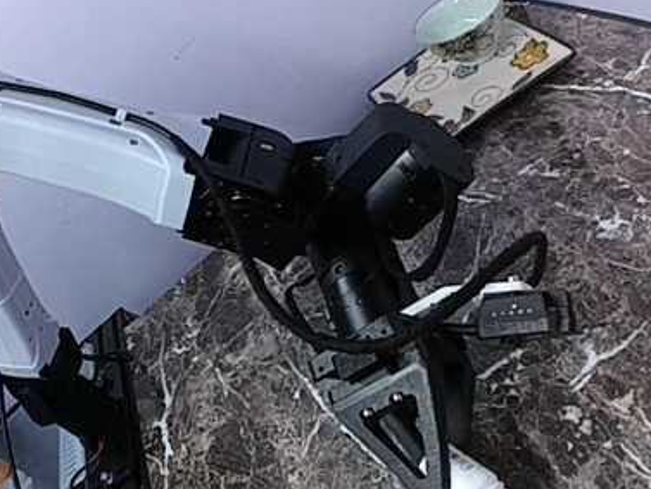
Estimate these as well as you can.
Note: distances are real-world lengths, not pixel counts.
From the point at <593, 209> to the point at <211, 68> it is 48.2 centimetres.
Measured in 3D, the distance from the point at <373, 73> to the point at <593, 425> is 58.6 centimetres.
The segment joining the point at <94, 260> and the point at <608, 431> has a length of 66.1 centimetres.
